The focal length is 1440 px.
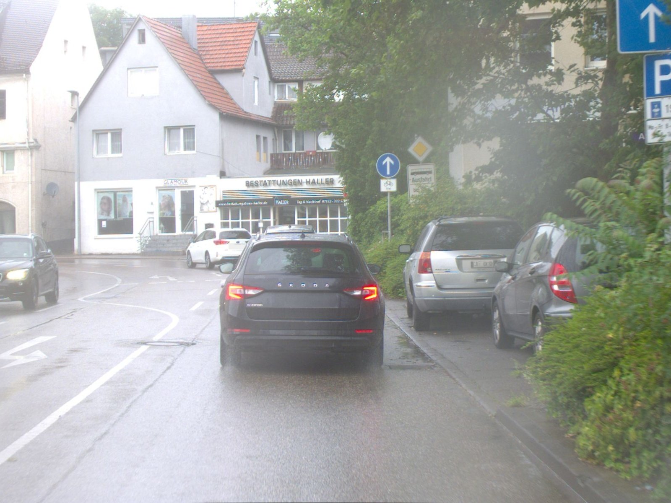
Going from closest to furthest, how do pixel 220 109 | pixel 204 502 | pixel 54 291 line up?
pixel 204 502 → pixel 54 291 → pixel 220 109

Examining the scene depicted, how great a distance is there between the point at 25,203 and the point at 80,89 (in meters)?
7.40

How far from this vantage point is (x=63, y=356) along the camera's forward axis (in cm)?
1722

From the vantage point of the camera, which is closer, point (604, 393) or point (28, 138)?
point (604, 393)

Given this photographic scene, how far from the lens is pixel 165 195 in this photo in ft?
229

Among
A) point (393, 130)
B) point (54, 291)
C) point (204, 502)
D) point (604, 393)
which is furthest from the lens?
point (393, 130)

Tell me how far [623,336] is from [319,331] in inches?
219

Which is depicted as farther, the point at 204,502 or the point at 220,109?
the point at 220,109

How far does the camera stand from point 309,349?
1451 cm

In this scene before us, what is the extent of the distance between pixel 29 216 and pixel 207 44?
41.6 ft

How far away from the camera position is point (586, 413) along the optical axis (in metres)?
10.2

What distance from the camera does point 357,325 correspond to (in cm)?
1443

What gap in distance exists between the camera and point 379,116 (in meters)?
44.2

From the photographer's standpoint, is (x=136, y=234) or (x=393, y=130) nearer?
(x=393, y=130)

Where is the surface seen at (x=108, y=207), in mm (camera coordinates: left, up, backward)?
(11266, 2174, -71055)

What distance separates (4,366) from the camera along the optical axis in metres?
15.9

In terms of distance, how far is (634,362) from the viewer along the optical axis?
9.00 meters

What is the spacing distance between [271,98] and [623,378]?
67.6 metres

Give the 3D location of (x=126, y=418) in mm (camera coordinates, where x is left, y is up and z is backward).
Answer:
(1665, -1317, -11409)

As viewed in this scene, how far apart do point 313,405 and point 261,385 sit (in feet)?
5.14

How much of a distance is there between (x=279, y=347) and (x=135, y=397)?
1996mm

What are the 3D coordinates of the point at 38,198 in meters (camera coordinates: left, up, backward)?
(15.00, 2.69, -72.38)

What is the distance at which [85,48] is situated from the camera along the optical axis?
254 ft
